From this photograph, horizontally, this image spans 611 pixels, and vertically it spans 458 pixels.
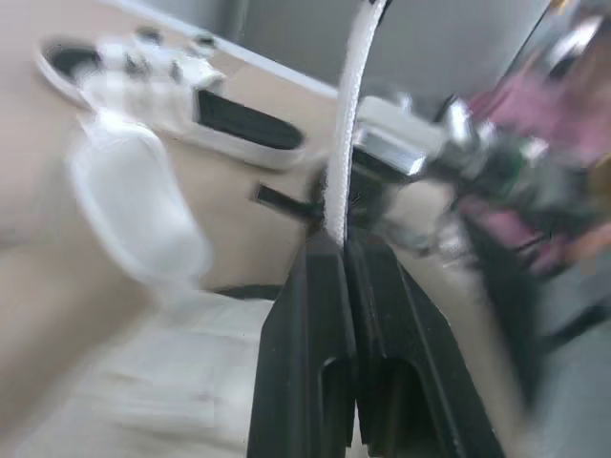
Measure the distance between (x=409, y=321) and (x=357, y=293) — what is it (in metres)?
0.010

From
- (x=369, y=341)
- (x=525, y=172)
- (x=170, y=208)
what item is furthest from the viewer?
(x=525, y=172)

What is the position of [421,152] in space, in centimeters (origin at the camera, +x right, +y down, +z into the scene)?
(6.1, -3.9, 20.1)

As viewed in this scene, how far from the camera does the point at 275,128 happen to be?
1.293 feet

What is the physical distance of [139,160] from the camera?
173 millimetres

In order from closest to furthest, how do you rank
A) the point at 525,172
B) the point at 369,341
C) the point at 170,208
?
1. the point at 369,341
2. the point at 170,208
3. the point at 525,172

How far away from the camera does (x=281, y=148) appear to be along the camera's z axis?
14.35 inches

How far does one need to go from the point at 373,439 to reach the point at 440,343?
2.0 cm

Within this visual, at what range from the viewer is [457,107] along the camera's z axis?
297mm

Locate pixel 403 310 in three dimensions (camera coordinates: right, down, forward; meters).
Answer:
(0.016, 0.014, 0.064)

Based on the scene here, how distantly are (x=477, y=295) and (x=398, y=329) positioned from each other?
1.030 feet

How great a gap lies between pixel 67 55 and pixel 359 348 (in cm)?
39.7

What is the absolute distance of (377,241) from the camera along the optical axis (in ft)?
0.260

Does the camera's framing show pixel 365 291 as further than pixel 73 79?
No

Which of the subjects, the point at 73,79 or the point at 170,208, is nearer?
the point at 170,208

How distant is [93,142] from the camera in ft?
0.512

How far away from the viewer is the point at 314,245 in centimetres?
7.8

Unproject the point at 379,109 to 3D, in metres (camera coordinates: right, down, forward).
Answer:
(0.037, -0.060, 0.194)

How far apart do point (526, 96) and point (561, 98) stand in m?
0.072

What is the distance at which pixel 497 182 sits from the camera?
0.319 metres

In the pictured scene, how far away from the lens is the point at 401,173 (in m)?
0.207

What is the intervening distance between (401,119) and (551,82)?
0.903 m
